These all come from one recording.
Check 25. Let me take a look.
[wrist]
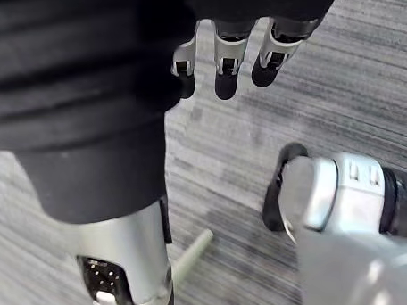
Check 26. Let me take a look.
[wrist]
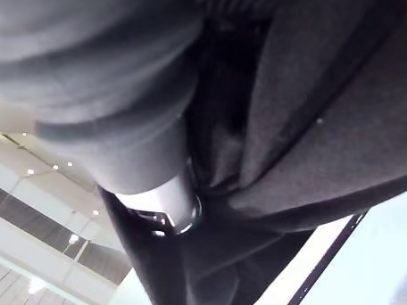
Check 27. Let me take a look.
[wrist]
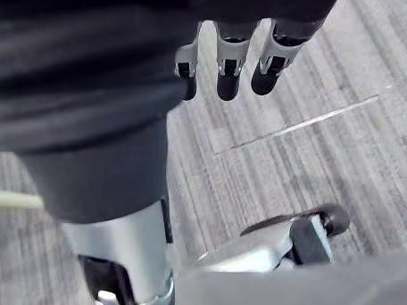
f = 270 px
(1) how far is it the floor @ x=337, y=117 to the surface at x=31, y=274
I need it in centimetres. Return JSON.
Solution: {"answer_cm": 75.3}
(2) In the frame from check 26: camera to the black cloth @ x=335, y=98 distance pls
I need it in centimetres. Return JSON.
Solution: {"answer_cm": 6.4}
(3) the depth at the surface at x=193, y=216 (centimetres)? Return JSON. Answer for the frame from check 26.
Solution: {"answer_cm": 9.0}
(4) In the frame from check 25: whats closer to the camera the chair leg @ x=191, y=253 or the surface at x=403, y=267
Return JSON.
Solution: {"answer": "surface at x=403, y=267"}
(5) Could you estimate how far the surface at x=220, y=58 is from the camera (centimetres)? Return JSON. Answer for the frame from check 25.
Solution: {"answer_cm": 19.0}
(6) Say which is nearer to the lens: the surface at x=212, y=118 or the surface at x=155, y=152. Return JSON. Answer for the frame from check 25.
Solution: {"answer": "surface at x=155, y=152"}
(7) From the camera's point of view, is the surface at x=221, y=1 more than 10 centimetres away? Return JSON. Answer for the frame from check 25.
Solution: {"answer": false}
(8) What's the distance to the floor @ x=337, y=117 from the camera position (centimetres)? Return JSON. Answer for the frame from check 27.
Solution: {"answer_cm": 56.0}
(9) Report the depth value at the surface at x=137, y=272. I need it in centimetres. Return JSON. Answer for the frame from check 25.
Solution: {"answer_cm": 7.1}
